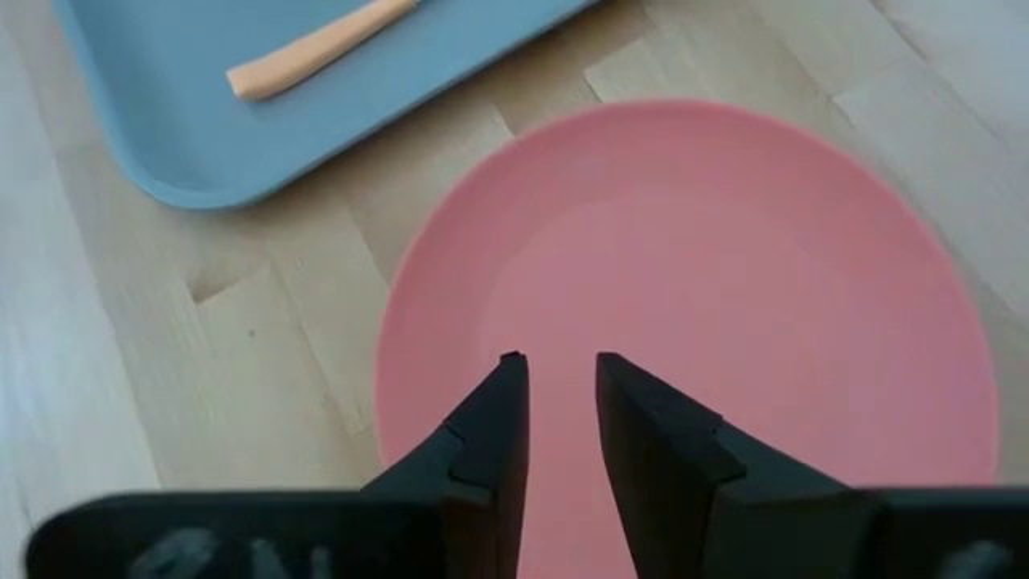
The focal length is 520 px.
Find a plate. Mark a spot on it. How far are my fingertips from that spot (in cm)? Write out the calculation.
Where the fingertips would meet: pixel (563, 380), depth ≈ 10.9 cm
Plate: pixel (669, 234), depth ≈ 24.6 cm
Ahead = object depth - fingertip depth = 24.6 - 10.9 = 13.7 cm
Right of the fingertips ≈ 6.3 cm
Down from the fingertips ≈ -4.5 cm
Distance = sqrt(ahead^2 + right^2 + down^2) = sqrt(13.7^2 + 6.3^2 + (-4.5)^2) = 15.7 cm
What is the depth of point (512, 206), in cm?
25.0
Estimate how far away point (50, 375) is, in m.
0.272
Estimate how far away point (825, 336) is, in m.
0.228
